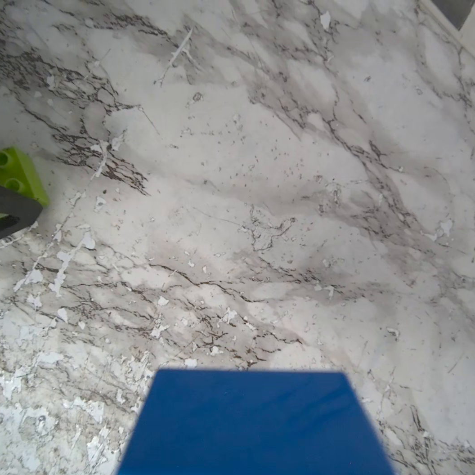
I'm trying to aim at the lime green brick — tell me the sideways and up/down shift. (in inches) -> 5.4 inches left, 2.3 inches up
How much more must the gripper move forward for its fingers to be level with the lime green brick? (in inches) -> Approx. 4.8 inches
